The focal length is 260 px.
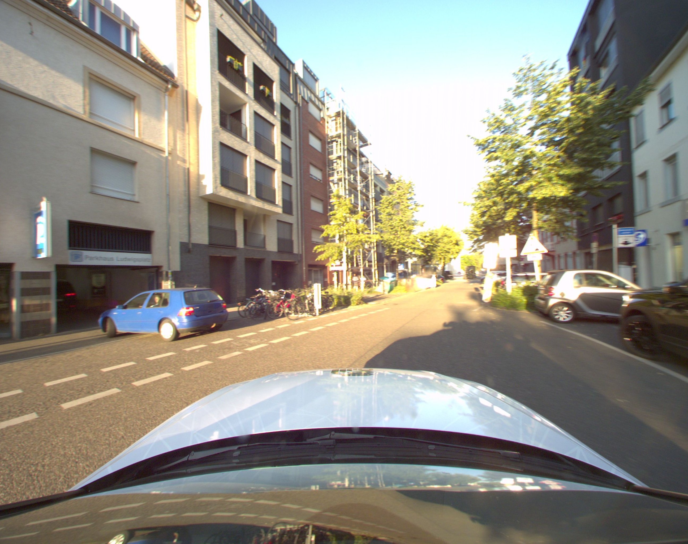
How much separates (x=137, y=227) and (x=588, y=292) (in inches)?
626

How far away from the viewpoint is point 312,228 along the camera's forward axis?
21.7m

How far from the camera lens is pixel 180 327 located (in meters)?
6.94

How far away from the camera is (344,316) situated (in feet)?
32.6

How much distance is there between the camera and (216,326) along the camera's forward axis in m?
7.65

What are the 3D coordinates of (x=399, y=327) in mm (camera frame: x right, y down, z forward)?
(1447, 1589, 7316)

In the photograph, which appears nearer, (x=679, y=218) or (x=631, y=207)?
(x=679, y=218)

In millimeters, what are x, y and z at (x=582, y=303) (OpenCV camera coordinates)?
(6657, 925, 7334)

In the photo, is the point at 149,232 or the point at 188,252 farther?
the point at 188,252

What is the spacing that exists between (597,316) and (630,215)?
38.3ft

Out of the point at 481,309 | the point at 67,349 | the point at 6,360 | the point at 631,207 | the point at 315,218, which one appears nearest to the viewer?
the point at 6,360

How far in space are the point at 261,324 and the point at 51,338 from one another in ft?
20.1

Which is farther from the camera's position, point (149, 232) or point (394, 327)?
point (149, 232)

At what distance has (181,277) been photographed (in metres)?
12.0

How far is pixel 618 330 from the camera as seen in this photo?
4676 millimetres

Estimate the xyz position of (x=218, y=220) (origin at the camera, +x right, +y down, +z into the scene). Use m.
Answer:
(-7.10, -2.66, 14.01)

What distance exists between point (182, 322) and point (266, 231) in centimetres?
1083

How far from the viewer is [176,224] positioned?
11921 millimetres

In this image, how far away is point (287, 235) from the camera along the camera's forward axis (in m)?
19.0

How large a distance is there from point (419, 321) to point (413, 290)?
15.7 meters

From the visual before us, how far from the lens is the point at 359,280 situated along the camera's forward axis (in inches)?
976

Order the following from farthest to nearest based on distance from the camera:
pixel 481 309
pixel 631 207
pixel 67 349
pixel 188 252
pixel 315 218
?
pixel 315 218 → pixel 631 207 → pixel 188 252 → pixel 481 309 → pixel 67 349

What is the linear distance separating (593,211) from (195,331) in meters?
25.7
